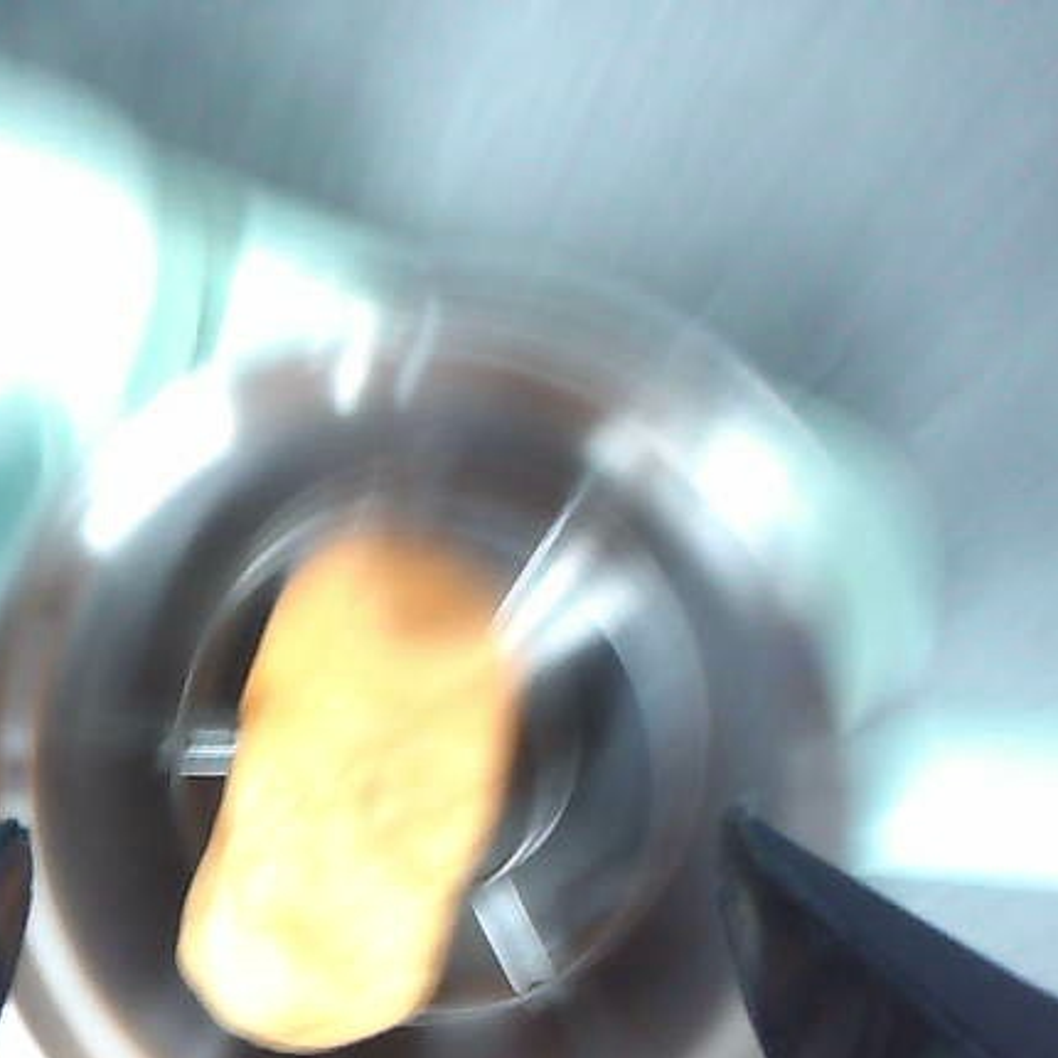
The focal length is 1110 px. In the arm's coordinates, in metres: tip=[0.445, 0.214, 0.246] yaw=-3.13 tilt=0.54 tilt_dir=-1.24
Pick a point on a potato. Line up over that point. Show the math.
Potato: at (380, 712)
Going straight down, the gripper lands at: (450, 812)
Error right in the picture ~ -0.012 m
Error up in the picture ~ 0.017 m
Picture right, in the arm's axes = (cos(yaw), sin(yaw)) = (cos(-3.13), sin(-3.13)) = (-1.000, -0.012)
Picture up, in the arm's axes = (-sin(yaw), cos(yaw)) = (0.012, -1.000)
Move = error right * picture right + error up * picture up = -0.012 * (-1.000, -0.012) + 0.017 * (0.012, -1.000) = (0.012, -0.017) m
New position = tip + move = (0.445, 0.214) + (0.012, -0.017) = (0.457, 0.197) m
Distance to move = sqrt(0.012**2 + (-0.017)**2) = 0.021 m
Lined up already (within 0.02 m)? 0.021 >= 0.02, so no
